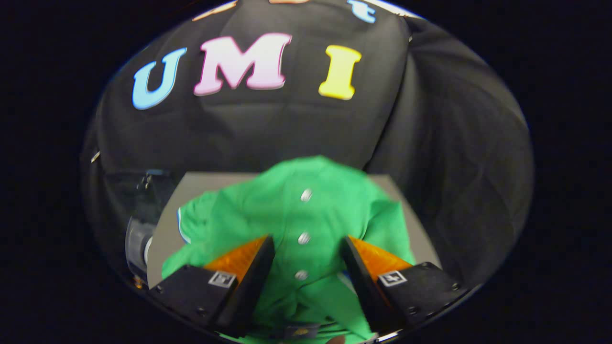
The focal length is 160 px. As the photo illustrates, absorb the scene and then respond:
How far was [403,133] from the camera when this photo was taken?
63.1cm

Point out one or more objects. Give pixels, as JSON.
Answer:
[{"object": "green button-up shirt", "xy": [306, 215]}, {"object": "grey table", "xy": [165, 238]}]

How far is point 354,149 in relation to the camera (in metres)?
0.77

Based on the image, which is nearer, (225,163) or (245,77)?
(245,77)

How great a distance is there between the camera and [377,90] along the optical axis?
561 mm

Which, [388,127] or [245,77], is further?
[388,127]

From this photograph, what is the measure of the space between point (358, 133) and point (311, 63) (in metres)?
0.43

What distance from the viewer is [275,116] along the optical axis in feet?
1.88

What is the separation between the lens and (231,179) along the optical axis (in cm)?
24.4

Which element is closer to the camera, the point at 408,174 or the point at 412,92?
the point at 412,92

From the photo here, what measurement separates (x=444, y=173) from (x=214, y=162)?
1.01 meters

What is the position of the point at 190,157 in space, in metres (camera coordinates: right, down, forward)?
(-0.530, -0.105, 0.543)

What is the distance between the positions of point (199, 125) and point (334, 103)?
57.4 cm

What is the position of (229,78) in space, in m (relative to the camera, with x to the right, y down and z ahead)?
(-0.298, -0.424, 0.404)

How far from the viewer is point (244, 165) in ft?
2.17

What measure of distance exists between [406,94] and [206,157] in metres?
0.98

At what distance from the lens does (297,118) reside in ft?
1.98

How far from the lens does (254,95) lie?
1.598ft
